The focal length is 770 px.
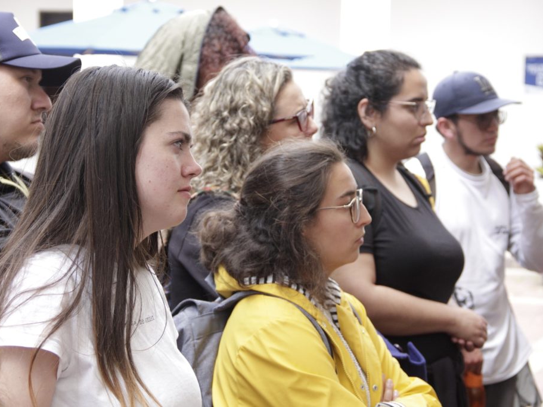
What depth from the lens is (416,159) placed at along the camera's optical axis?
3.82 meters

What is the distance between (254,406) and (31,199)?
0.87 meters

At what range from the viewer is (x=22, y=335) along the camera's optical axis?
1384mm

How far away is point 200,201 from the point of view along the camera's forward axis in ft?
8.77

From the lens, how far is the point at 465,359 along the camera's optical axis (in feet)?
9.90

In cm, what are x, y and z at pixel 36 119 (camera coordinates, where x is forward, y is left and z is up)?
(230, 70, 25)

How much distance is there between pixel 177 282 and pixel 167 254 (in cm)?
12

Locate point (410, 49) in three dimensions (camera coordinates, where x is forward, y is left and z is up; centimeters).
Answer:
(1321, -238, 263)

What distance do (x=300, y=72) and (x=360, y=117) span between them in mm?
6256

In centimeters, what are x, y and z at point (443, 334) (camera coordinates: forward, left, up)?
(298, -66, -50)

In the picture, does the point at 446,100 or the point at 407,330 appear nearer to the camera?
the point at 407,330

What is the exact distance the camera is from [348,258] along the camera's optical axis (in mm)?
2408

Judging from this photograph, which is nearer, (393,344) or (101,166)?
(101,166)

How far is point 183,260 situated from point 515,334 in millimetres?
1735

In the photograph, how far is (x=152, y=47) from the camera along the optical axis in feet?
11.9

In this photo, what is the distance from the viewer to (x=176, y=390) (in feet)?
5.31

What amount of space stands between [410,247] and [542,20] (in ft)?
35.4

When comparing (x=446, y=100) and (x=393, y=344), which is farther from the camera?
(x=446, y=100)

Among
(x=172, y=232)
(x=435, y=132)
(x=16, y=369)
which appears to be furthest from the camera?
(x=435, y=132)

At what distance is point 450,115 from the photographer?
12.7ft

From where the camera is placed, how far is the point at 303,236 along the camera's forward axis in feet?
7.62

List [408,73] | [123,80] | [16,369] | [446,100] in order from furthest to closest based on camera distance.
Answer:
1. [446,100]
2. [408,73]
3. [123,80]
4. [16,369]

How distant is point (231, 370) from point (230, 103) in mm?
1088
